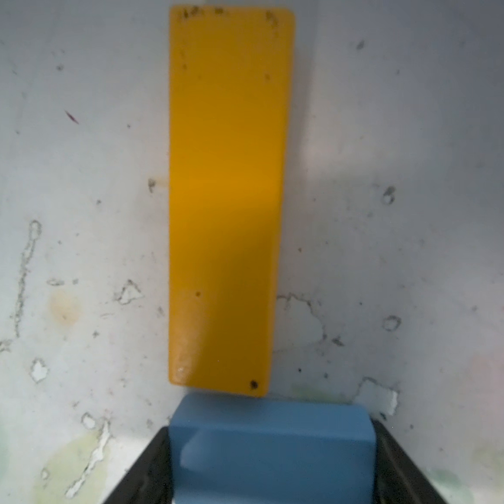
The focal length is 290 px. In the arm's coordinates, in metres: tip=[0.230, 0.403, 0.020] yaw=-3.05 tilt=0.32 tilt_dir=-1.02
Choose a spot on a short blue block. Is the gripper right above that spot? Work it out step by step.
Short blue block: at (270, 449)
Going straight down, the gripper lands at: (261, 432)
Error right in the image ≈ 0.005 m
Error up in the image ≈ 0.007 m (as if seen from straight overhead; perspective puts the point's pixel below the landing spot)
Image right, in the arm's axes = (cos(yaw), sin(yaw)) = (cos(-3.05), sin(-3.05)) = (-0.996, -0.091)
Image up, in the arm's axes = (-sin(yaw), cos(yaw)) = (0.091, -0.996)
Move = error right × image right + error up × image up = 0.005 × (-0.996, -0.091) + 0.007 × (0.091, -0.996) = (-0.004, -0.007) m
Goal = tip + move = (0.230, 0.403) + (-0.004, -0.007) = (0.226, 0.396) m
Distance to move = √((-0.004)² + (-0.007)²) = 0.008 m
Lined up (within 0.02 m)? 0.008 < 0.02, so yes
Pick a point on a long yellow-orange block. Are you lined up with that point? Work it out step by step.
Long yellow-orange block: at (227, 193)
Going straight down, the gripper lands at: (261, 432)
Error right in the image ≈ -0.008 m
Error up in the image ≈ 0.070 m
Image right, in the arm's axes = (cos(yaw), sin(yaw)) = (cos(-3.05), sin(-3.05)) = (-0.996, -0.091)
Image up, in the arm's axes = (-sin(yaw), cos(yaw)) = (0.091, -0.996)
Move = error right × image right + error up × image up = -0.008 × (-0.996, -0.091) + 0.070 × (0.091, -0.996) = (0.014, -0.069) m
Goal = tip + move = (0.230, 0.403) + (0.014, -0.069) = (0.244, 0.334) m
Distance to move = √(0.014² + (-0.069)²) = 0.070 m
Lined up (within 0.02 m)? 0.070 ≥ 0.02, so no
